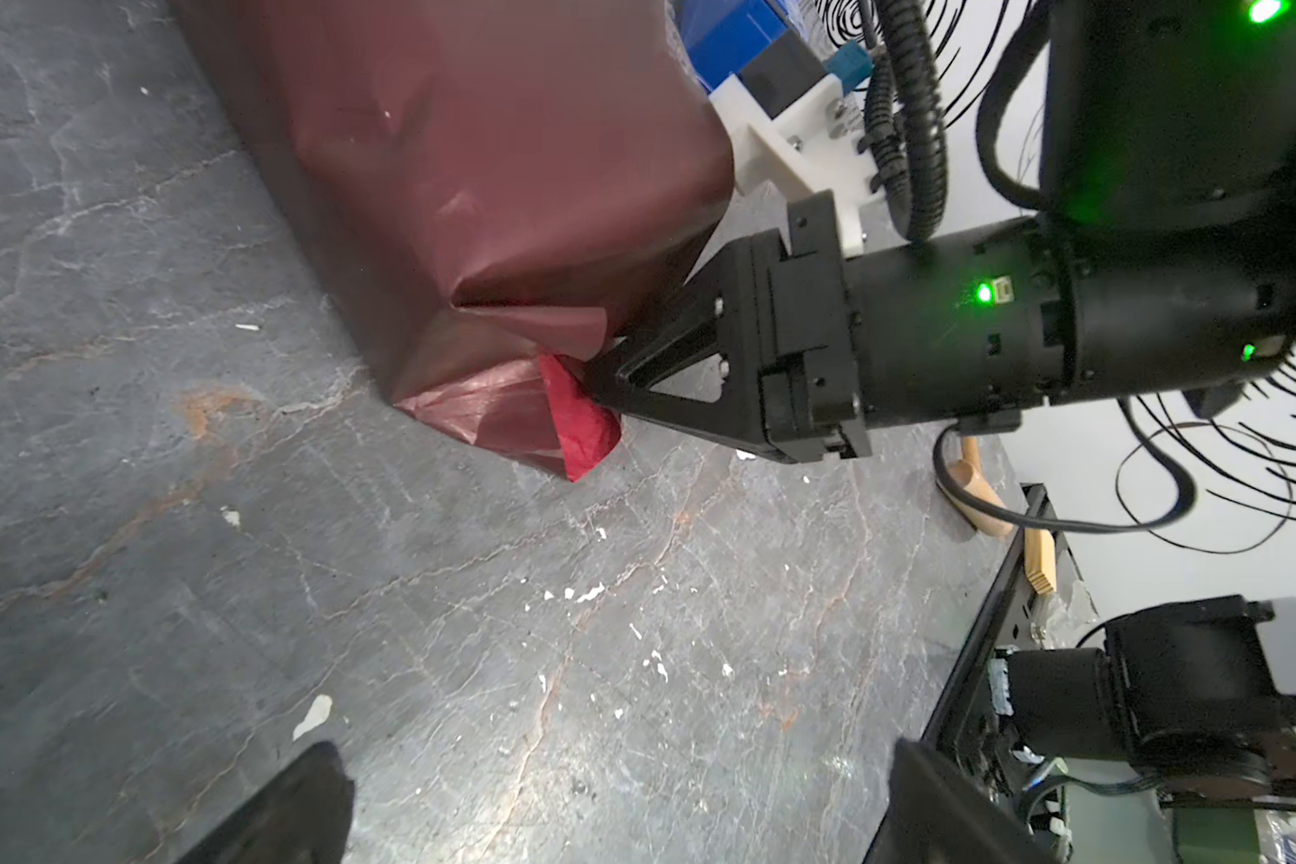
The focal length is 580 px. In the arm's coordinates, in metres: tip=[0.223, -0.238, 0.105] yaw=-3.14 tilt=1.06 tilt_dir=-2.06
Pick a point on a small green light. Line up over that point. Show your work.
Small green light: pixel (1272, 3)
Going straight down, the gripper lands at: (396, 737)
Error right in the picture ≈ 0.063 m
Error up in the picture ≈ 0.116 m
Picture right, in the arm's axes = (cos(yaw), sin(yaw)) = (cos(-3.14), sin(-3.14)) = (-1.000, -0.002)
Picture up, in the arm's axes = (-sin(yaw), cos(yaw)) = (0.002, -1.000)
Move = error right × picture right + error up × picture up = 0.063 × (-1.000, -0.002) + 0.116 × (0.002, -1.000) = (-0.063, -0.116) m
Target = tip + move = (0.223, -0.238) + (-0.063, -0.116) = (0.160, -0.354) m
Length of the move = √((-0.063)² + (-0.116)²) = 0.132 m
Lined up to begin with (within 0.02 m)? 0.132 ≥ 0.02, so no
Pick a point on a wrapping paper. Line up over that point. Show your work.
Wrapping paper: pixel (479, 127)
Going straight down, the gripper lands at: (396, 737)
Error right in the picture ≈ -0.026 m (measured in the arm's xy plane; from this camera angle, the point appears right of the landing spot)
Error up in the picture ≈ 0.141 m
Picture right, in the arm's axes = (cos(yaw), sin(yaw)) = (cos(-3.14), sin(-3.14)) = (-1.000, -0.002)
Picture up, in the arm's axes = (-sin(yaw), cos(yaw)) = (0.002, -1.000)
Move = error right × picture right + error up × picture up = -0.026 × (-1.000, -0.002) + 0.141 × (0.002, -1.000) = (0.026, -0.141) m
Target = tip + move = (0.223, -0.238) + (0.026, -0.141) = (0.249, -0.379) m
Length of the move = √(0.026² + (-0.141)²) = 0.143 m
Lined up to begin with (within 0.02 m)? 0.143 ≥ 0.02, so no
